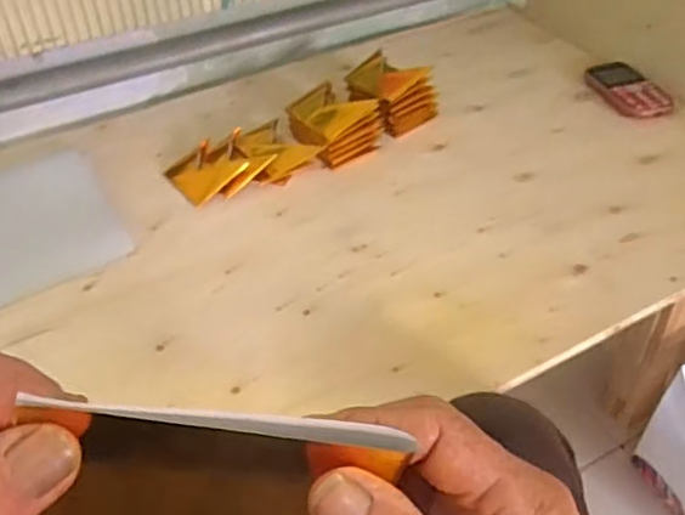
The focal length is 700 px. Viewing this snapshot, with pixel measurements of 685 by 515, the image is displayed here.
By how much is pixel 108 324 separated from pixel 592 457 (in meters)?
0.750

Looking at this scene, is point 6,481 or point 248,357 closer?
point 6,481

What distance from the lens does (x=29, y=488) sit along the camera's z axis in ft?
0.560

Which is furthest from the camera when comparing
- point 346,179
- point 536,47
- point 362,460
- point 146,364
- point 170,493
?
point 536,47

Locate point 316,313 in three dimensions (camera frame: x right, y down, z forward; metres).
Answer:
(-0.025, 0.055, 0.677)

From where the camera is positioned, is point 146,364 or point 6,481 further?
point 146,364

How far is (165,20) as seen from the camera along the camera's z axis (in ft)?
2.980

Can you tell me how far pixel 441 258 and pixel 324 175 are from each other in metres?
0.195

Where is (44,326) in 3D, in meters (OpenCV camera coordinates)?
(-0.287, 0.066, 0.674)

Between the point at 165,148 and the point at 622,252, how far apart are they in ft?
1.881

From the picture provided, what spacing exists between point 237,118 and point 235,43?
126 mm

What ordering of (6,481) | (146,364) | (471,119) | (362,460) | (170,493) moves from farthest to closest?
(471,119), (146,364), (170,493), (362,460), (6,481)

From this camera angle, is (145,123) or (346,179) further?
(145,123)

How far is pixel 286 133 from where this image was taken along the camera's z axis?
0.903 metres

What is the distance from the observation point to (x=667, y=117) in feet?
3.025

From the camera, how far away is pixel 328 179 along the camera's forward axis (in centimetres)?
83.7

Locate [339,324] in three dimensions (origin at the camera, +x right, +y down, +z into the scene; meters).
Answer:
(-0.003, 0.064, 0.665)

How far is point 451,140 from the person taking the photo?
0.908 metres

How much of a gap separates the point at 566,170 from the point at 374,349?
37.3 cm

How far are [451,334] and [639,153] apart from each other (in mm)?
403

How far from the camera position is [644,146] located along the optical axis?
0.885 metres

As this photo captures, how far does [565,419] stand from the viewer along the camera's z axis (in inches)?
41.17

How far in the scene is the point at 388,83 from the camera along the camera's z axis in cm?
91.4
